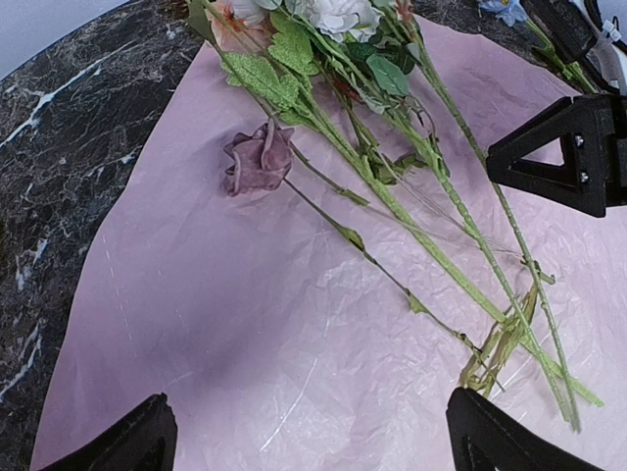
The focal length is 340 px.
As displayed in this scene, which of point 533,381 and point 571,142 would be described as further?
point 533,381

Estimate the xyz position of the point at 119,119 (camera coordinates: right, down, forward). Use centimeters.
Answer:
(-14.8, -9.4, 22.9)

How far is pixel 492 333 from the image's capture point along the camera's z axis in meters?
0.208

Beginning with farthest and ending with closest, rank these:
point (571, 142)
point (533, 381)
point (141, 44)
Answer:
point (141, 44) → point (533, 381) → point (571, 142)

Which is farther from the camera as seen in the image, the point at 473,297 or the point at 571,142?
the point at 473,297

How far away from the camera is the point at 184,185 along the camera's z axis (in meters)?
0.213

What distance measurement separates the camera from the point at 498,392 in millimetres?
196

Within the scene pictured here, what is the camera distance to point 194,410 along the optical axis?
0.162 meters

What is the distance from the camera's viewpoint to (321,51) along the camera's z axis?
21.9 centimetres

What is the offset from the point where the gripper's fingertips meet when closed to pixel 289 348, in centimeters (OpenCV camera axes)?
(-1.1, 1.1, 9.5)

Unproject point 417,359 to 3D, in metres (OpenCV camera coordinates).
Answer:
(0.072, 0.078, 0.197)

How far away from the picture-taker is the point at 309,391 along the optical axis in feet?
0.596

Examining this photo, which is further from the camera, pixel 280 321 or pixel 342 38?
pixel 342 38

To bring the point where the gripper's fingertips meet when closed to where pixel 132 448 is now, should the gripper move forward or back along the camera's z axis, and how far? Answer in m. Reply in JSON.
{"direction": "back", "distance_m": 0.028}

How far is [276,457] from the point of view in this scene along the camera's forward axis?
165 mm

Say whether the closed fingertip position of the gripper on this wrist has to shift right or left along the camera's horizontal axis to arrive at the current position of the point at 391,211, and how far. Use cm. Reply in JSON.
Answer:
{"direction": "right", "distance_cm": 5.6}

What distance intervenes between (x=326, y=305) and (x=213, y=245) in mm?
78

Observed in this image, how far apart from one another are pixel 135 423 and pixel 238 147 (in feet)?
0.508

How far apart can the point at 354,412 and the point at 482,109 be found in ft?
0.901

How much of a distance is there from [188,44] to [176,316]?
23.5 cm

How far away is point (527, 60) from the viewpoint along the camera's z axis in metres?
0.313

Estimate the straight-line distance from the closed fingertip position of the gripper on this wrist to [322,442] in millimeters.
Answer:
105

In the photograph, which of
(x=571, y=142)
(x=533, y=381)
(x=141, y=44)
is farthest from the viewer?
(x=141, y=44)

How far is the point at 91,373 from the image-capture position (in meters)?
0.155

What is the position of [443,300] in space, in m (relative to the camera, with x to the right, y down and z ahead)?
(0.093, 0.043, 0.211)

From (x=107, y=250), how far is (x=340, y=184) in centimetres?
15.6

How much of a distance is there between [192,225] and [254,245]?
4.1 centimetres
